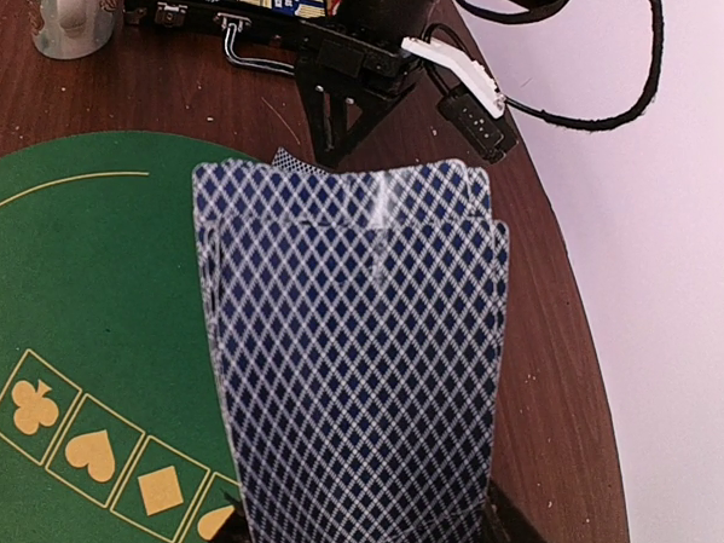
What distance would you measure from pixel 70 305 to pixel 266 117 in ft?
0.694

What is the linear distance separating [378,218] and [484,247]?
20mm

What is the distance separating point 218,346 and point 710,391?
512mm

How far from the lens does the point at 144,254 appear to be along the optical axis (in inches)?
9.41

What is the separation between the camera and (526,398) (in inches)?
14.47

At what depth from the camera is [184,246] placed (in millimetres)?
254

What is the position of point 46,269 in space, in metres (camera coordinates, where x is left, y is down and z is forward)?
(0.196, -0.001, 0.203)

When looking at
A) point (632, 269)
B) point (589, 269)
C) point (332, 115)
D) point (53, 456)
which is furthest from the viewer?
point (589, 269)

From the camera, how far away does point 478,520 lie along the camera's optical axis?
72 mm

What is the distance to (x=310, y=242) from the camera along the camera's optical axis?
0.068 m

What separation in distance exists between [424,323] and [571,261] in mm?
487

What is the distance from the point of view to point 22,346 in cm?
18.3

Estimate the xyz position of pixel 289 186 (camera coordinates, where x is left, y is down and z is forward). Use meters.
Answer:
(0.012, -0.014, 0.069)

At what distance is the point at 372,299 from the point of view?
0.070 metres

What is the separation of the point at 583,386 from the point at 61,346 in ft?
1.641

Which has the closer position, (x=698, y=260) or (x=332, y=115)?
(x=332, y=115)

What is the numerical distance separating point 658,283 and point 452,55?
36.6 cm

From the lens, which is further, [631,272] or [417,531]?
[631,272]

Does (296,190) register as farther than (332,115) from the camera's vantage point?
No

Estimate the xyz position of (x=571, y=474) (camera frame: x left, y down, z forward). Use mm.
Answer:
(-226, 222, 369)

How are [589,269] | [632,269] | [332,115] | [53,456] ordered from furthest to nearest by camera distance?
[589,269] → [632,269] → [332,115] → [53,456]

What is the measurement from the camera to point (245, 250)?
2.62 inches

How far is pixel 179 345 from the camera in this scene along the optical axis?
0.234 m
